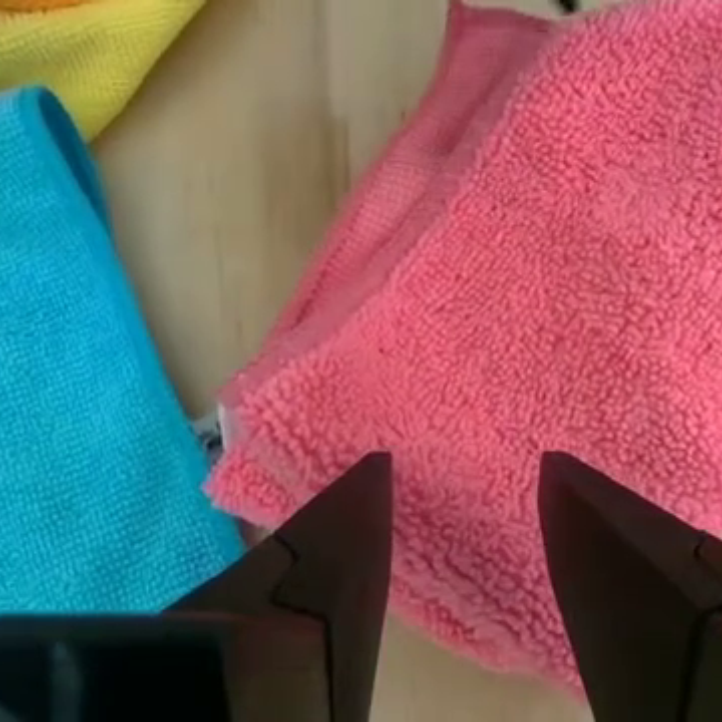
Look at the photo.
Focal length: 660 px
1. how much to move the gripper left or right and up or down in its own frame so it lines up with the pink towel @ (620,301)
3 centimeters to the right; 2 centimeters up
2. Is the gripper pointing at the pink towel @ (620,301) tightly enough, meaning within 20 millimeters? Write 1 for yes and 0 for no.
0
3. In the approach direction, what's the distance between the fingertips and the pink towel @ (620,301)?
3 centimeters
